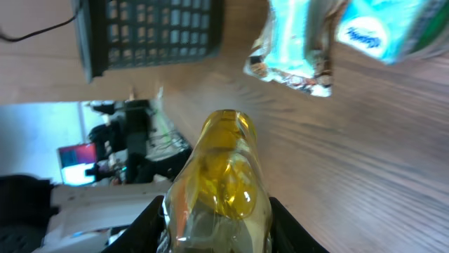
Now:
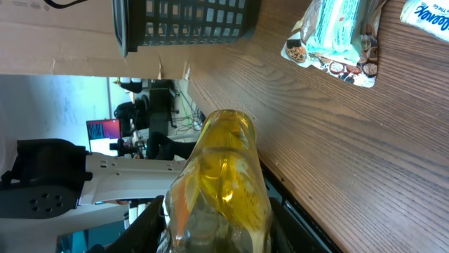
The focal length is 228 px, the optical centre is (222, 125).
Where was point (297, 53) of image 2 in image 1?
[258, 69]
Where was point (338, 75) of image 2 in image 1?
[297, 87]
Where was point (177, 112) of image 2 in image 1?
[155, 130]
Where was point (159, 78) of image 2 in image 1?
[131, 99]
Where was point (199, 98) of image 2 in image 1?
[174, 116]
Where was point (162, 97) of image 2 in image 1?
[138, 116]
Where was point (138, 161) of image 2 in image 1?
[110, 188]
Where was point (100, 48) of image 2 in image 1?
[67, 73]
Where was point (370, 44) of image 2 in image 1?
[322, 58]
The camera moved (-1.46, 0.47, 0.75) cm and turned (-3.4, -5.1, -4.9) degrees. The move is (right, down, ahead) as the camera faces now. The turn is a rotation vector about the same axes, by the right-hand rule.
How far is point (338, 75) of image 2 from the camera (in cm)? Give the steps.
In image 1: (297, 87)
Lens distortion: small
Without the rotation = (297, 87) rotated by (3.4, 5.1, 4.9) degrees = (325, 79)
Disparity in x = 325 − 338 = -13 px
Pixels from centre = 325 − 222 = 103 px
Depth = (focal length × move right − pixels from centre × move ahead) / disparity = (228 × (-1.46) − 103 × 0.75) / (-13) = (-332.88 − 77.25) / (-13) = -410.13 / (-13) = 31.5 cm
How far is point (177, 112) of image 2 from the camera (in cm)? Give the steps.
In image 1: (155, 130)
Lens distortion: small
Without the rotation = (155, 130) rotated by (3.4, 5.1, 4.9) degrees = (177, 112)
Disparity in x = 177 − 177 = 0 px, too small to triangulate
Depth by eye ≈ 399.1 cm
